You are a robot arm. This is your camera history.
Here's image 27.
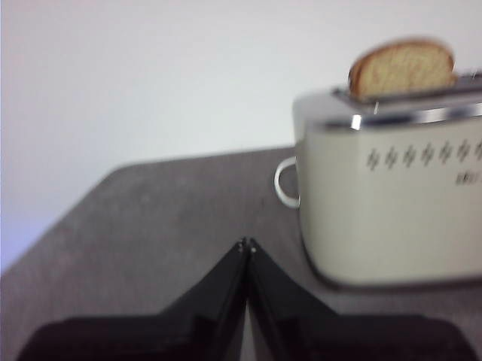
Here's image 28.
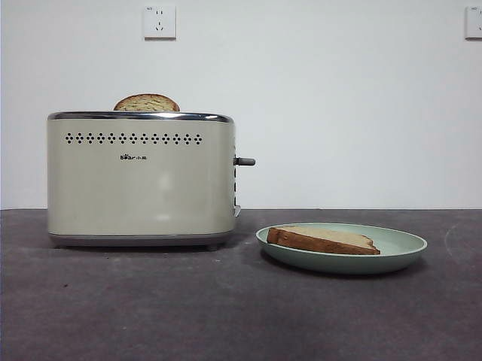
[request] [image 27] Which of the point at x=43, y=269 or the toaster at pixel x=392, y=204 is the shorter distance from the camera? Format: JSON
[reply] {"answer": "toaster at pixel x=392, y=204"}
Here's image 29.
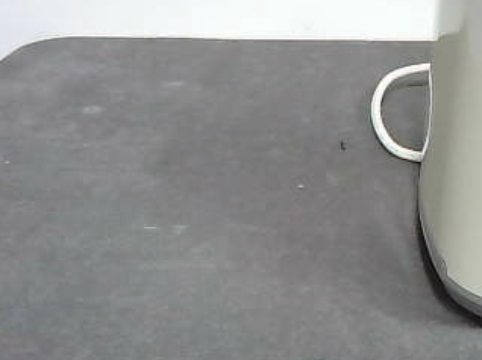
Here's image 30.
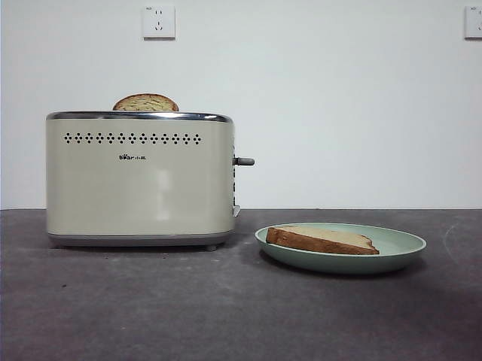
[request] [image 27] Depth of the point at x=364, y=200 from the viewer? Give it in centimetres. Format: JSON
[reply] {"answer_cm": 29.0}
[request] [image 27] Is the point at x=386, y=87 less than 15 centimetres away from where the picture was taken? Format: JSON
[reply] {"answer": false}
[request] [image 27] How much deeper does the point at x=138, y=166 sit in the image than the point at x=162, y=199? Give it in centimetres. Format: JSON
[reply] {"answer_cm": 18.3}
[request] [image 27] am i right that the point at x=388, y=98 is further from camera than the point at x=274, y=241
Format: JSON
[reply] {"answer": false}
